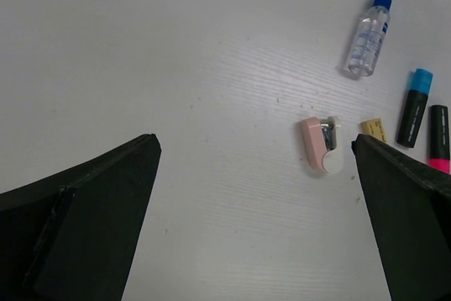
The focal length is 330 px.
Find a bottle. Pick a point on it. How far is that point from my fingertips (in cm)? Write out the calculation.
Where the fingertips would meet: pixel (256, 141), depth ≈ 14.9 cm
Bottle: pixel (364, 50), depth ≈ 39.6 cm
Ahead = object depth - fingertip depth = 39.6 - 14.9 = 24.7 cm
Right of the fingertips ≈ 12.1 cm
Down from the fingertips ≈ -8.3 cm
Total distance = √(ahead² + right² + down²) = √(24.7² + 12.1² + (-8.3)²) = 28.7 cm
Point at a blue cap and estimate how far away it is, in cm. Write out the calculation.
Position in the image: (422, 77)
Edges: (418, 91), (425, 70)
Size in the image = √((425 - 418)² + (91 - 70)²) = 22 px
Physical size ≈ 3.0 cm
Depth = focal length · physical size / size in the image = 330 · 3.0 / 22 = 45.0 cm
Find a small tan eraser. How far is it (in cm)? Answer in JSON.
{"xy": [372, 128], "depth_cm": 40.1}
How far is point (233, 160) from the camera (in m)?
0.357
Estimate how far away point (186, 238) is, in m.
0.332
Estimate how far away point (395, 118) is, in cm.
42.6
